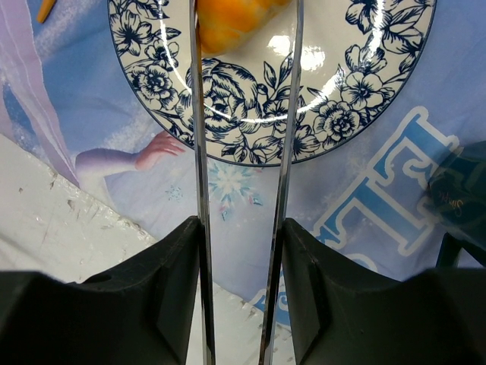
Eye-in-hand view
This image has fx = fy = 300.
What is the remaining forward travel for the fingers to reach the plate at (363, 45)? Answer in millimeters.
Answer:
123 mm
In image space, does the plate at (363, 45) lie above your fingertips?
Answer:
yes
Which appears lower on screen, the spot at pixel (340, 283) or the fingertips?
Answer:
the spot at pixel (340, 283)
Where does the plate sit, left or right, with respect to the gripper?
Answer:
right
